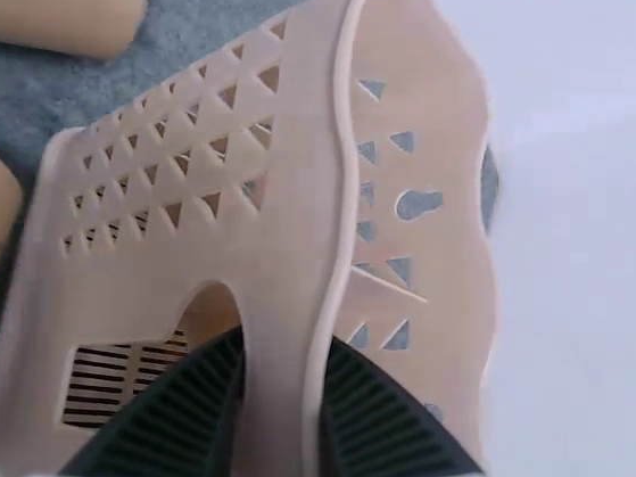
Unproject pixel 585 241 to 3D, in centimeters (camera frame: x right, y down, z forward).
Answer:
(27.2, 0.3, 53.3)

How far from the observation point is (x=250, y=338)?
112mm

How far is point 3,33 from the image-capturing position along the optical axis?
0.619 feet

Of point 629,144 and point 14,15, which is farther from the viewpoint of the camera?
point 629,144

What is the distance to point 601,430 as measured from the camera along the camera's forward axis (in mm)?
457

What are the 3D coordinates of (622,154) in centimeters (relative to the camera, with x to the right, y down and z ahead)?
(31.4, -8.7, 53.8)

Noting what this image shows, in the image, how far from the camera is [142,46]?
26.5 cm

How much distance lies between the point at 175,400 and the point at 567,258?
524 mm

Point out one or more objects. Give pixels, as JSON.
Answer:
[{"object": "tan perforated basket", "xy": [291, 195]}]

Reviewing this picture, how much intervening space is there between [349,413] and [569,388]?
0.466m

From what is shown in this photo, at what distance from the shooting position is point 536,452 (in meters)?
0.481

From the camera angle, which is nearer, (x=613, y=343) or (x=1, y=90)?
(x=1, y=90)

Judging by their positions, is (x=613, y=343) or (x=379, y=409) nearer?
(x=379, y=409)

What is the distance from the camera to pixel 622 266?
501mm

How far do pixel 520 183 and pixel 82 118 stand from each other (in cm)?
50.2

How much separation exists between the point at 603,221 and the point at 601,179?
0.048 m

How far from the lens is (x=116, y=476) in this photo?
7.8 cm

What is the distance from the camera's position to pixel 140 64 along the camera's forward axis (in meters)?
0.262
